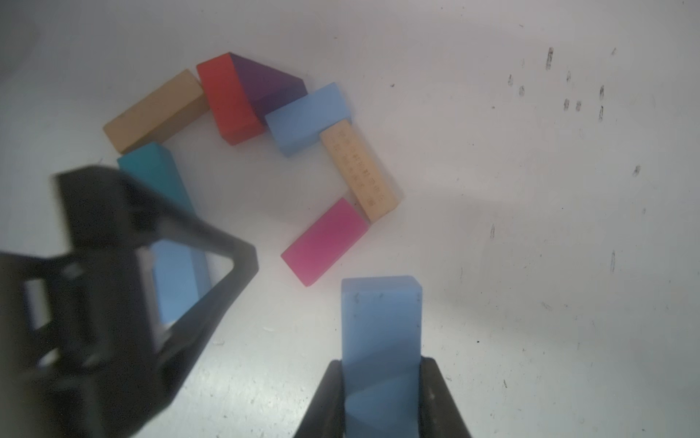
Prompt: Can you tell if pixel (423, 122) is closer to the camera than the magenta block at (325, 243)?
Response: no

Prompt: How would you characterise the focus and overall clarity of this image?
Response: The image is somewhat hazy, and the dark object at the left is noticeably blurred.

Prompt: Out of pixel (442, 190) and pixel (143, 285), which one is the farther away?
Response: pixel (442, 190)

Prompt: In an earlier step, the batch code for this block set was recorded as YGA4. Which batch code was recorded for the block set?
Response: YGA4

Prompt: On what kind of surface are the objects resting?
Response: A pale, whitish surface with dark marks

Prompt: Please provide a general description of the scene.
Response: Several coloured and wood-toned blocks are arranged in a rough arc on a light surface. A blue block is held between dark gripper fingers at the bottom of the view. A blurred black mechanical object, which resembles another gripper, occupies the left side.

